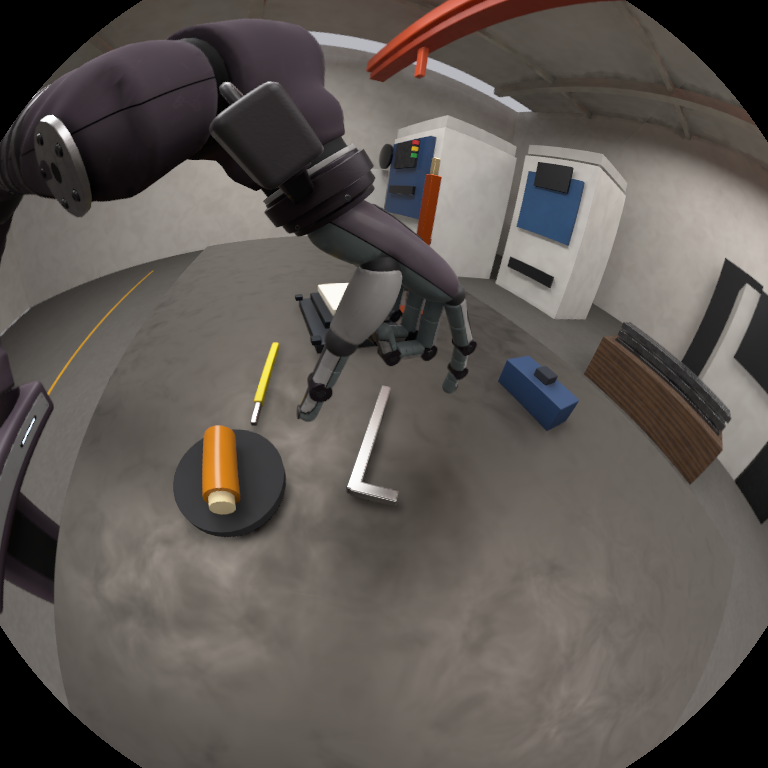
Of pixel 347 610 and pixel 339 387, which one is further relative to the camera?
pixel 339 387

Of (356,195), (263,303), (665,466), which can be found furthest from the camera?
(263,303)

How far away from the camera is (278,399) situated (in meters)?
0.333

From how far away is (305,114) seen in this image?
0.238 feet

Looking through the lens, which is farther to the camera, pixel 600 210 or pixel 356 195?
pixel 600 210

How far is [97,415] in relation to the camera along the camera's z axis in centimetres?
24.5

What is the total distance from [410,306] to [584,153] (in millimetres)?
4490

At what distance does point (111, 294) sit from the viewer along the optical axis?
2761 mm

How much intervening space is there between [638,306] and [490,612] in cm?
721.9

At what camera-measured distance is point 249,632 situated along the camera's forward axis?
0.421 ft

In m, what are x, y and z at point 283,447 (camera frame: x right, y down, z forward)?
(-0.109, 0.069, 0.278)

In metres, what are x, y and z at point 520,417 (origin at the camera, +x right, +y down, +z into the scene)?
(0.198, 0.049, 0.361)

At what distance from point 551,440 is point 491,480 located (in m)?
0.132

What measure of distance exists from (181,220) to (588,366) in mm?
7719

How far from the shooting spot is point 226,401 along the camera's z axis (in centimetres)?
31.7

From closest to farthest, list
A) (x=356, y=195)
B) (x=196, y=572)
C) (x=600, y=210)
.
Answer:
(x=356, y=195) → (x=196, y=572) → (x=600, y=210)

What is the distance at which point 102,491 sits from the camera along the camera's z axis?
6.79 inches

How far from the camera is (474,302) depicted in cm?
71.8

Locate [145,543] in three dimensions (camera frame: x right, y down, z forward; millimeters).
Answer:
(-224, 150, 155)

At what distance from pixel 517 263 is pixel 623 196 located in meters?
2.367

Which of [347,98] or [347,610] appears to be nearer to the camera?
[347,610]

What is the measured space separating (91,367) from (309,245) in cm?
236.9

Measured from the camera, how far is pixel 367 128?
4465 millimetres
